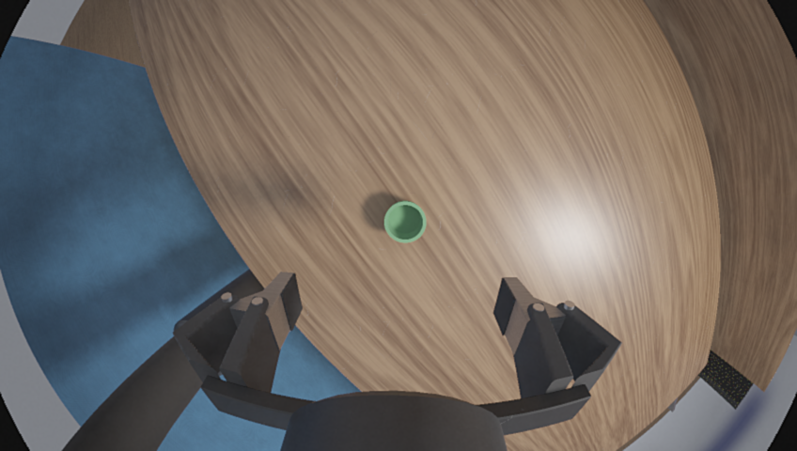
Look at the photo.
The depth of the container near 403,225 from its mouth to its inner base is 0.016m.
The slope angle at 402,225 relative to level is 0°.
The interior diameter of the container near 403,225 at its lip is 0.028m.
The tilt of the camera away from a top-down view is 12°.
